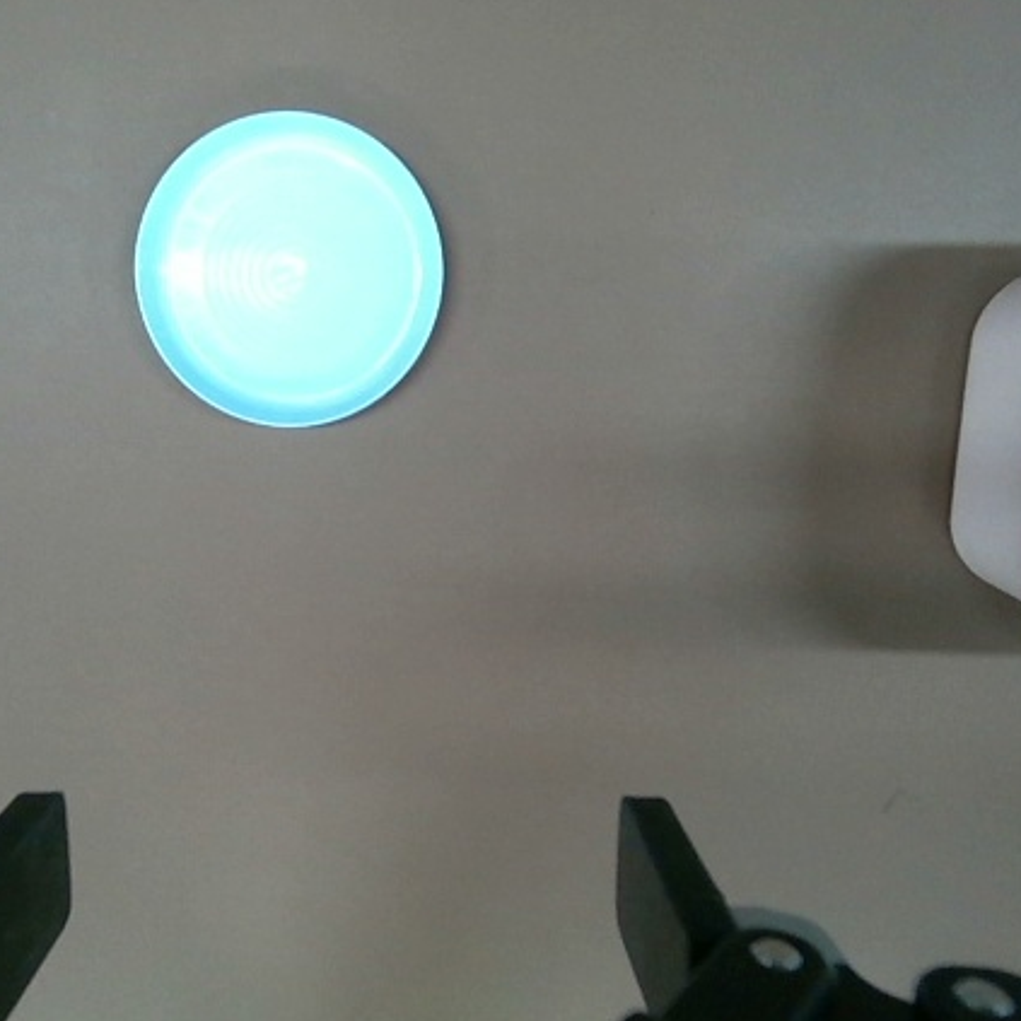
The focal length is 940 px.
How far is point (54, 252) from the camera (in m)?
0.58
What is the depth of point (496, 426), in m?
0.59
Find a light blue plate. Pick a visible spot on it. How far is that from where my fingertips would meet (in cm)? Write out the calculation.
Where the fingertips would meet: at (342, 849), depth ≈ 16.4 cm
Light blue plate: at (288, 244), depth ≈ 56.9 cm
Ahead = object depth - fingertip depth = 56.9 - 16.4 = 40.5 cm
Right of the fingertips ≈ -5.8 cm
Down from the fingertips ≈ -21.5 cm
Total distance = √(ahead² + right² + down²) = √(40.5² + (-5.8)² + (-21.5)²) = 46.2 cm
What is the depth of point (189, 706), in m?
0.62
